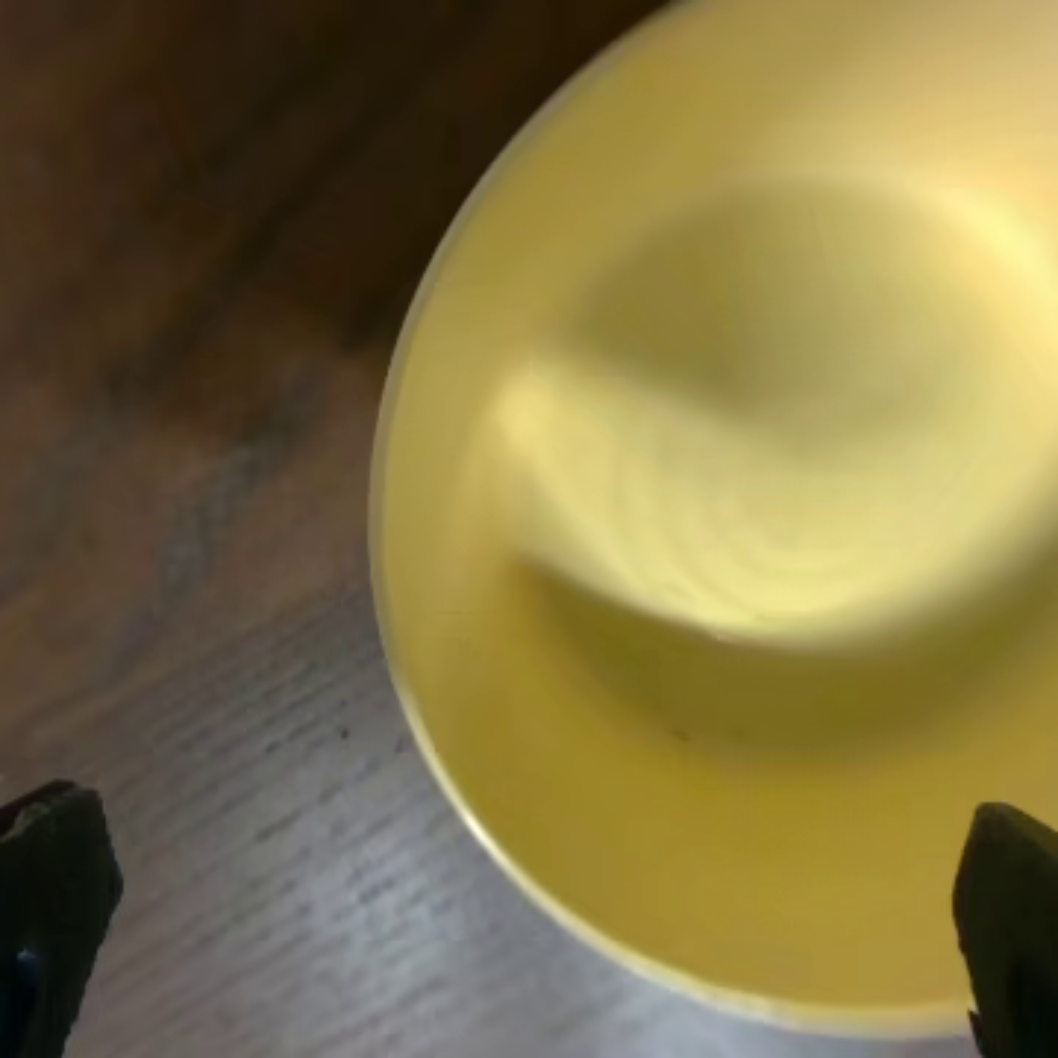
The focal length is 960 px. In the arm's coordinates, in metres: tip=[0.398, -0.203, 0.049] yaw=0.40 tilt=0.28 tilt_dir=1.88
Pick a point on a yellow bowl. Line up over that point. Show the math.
Yellow bowl: pixel (918, 471)
Where the gripper would land: (515, 794)
Error right in the image ≈ 0.062 m
Error up in the image ≈ 0.036 m
Image right, in the arm's axes = (cos(yaw), sin(yaw)) = (cos(0.40), sin(0.40)) = (0.921, 0.389)
Image up, in the arm's axes = (-sin(yaw), cos(yaw)) = (-0.389, 0.921)
Move = error right · image right + error up · image up = 0.062 · (0.921, 0.389) + 0.036 · (-0.389, 0.921) = (0.043, 0.057) m
Goal = tip + move = (0.398, -0.203) + (0.043, 0.057) = (0.441, -0.146) m
Distance to move = √(0.043² + 0.057²) = 0.071 m
Lined up before moving (within 0.02 m)? 0.071 ≥ 0.02, so no
